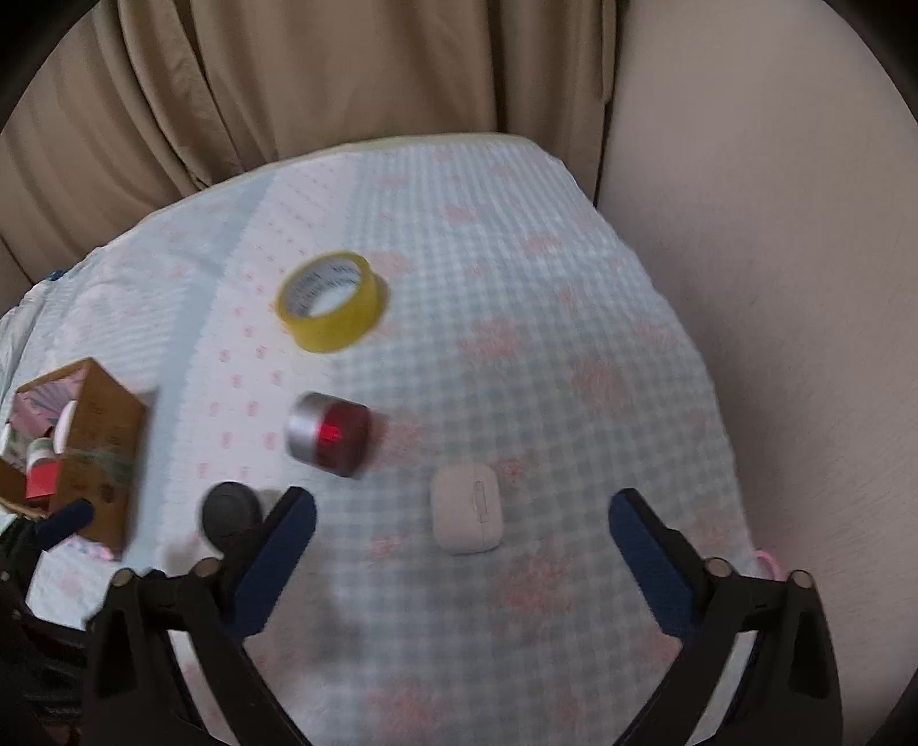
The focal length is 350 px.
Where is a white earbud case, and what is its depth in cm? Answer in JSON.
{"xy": [466, 508], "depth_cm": 21.4}
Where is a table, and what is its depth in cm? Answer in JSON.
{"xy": [517, 345], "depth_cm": 28.4}
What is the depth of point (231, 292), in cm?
34.2
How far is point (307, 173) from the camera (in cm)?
48.3
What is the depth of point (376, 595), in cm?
19.0
